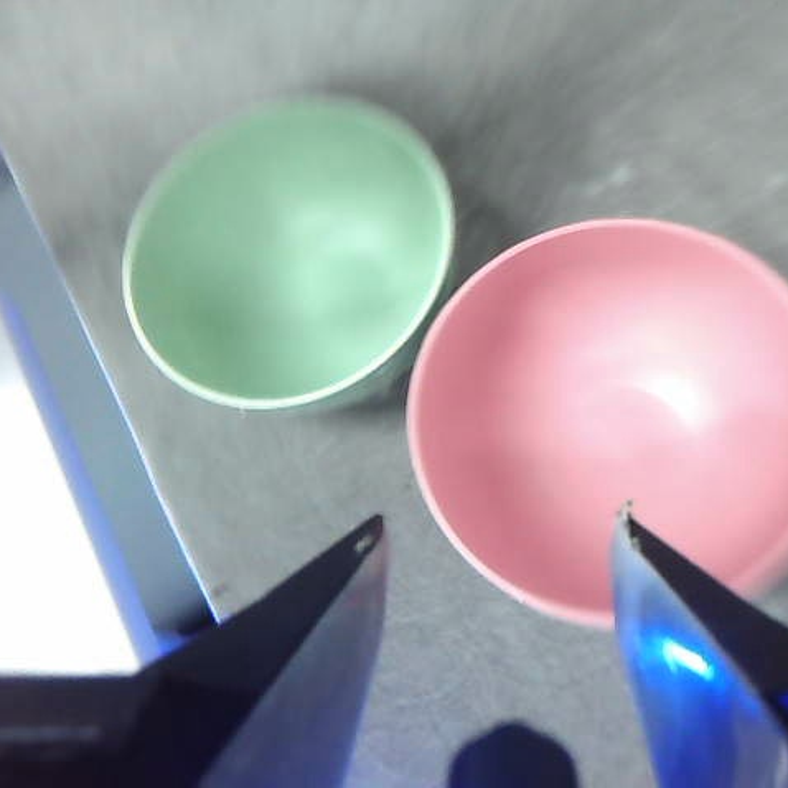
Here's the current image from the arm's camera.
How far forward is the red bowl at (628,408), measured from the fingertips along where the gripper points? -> That'd be 7.7in.
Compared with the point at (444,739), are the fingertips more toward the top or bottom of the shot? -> The fingertips are nearer the top of the shot than the point at (444,739).
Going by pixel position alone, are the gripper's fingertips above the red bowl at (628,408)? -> No.
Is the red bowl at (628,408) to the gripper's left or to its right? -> Right, as far as I can tell.
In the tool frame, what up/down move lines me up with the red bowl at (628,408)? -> You'd move 2.2in down.
